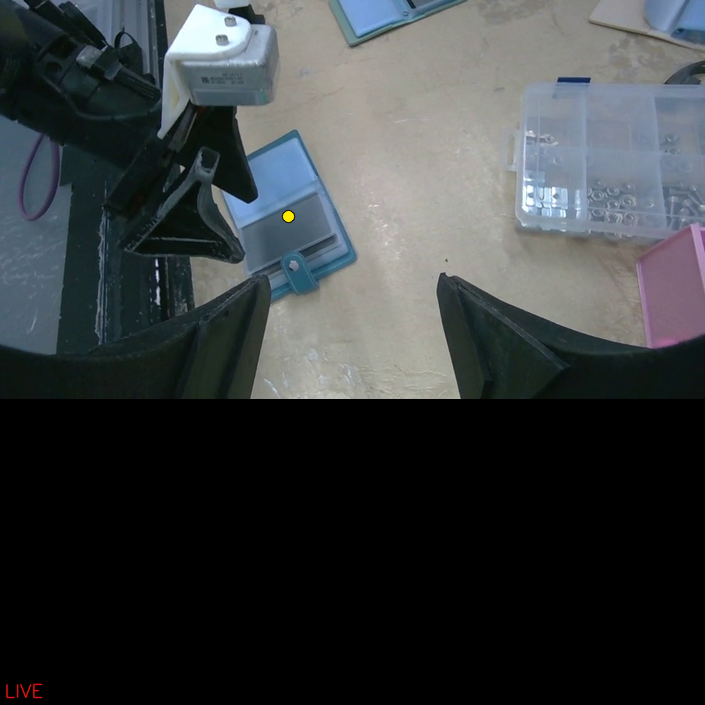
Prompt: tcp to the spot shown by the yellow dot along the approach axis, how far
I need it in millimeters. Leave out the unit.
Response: 171

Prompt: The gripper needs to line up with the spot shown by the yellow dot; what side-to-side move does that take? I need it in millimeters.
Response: 65 to the left

